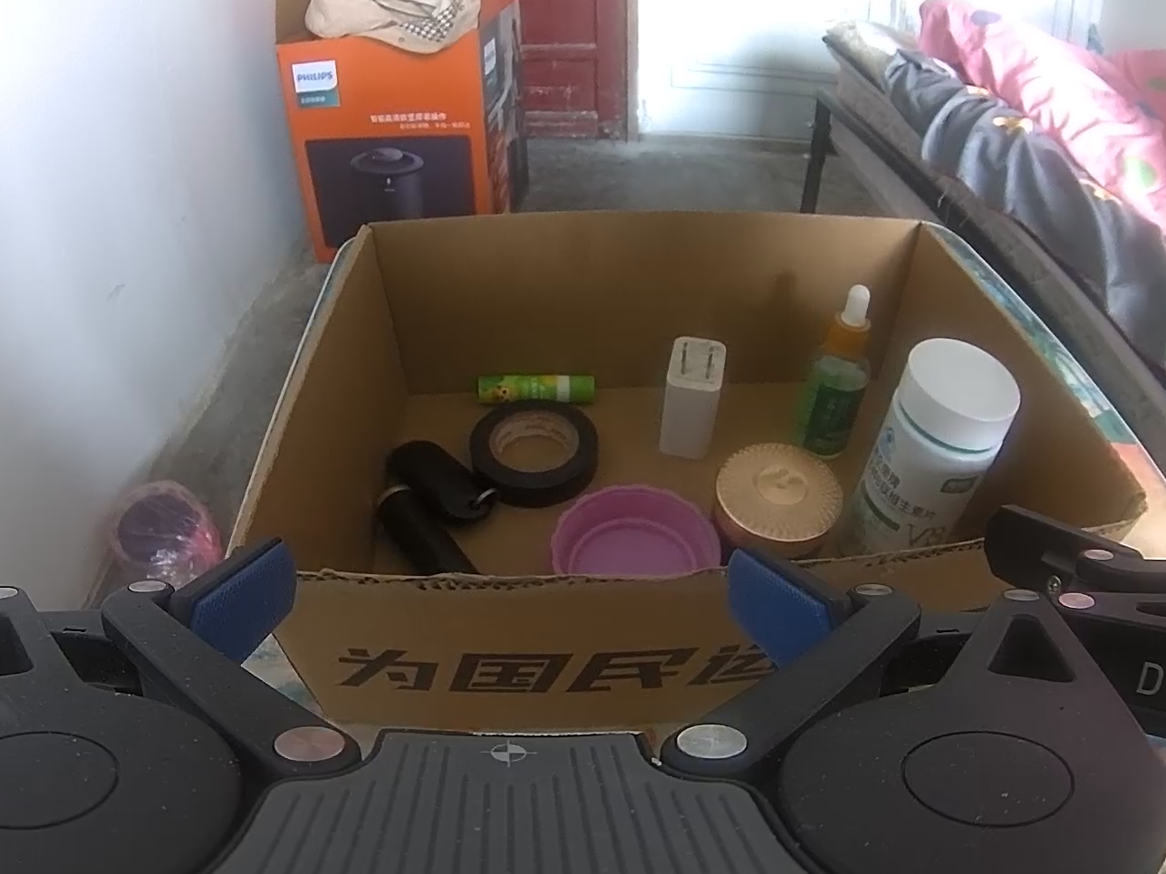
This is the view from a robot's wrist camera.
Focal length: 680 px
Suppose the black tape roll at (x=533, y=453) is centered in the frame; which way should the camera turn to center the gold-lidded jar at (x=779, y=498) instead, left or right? Right
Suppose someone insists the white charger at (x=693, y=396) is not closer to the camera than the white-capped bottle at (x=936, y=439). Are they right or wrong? Right
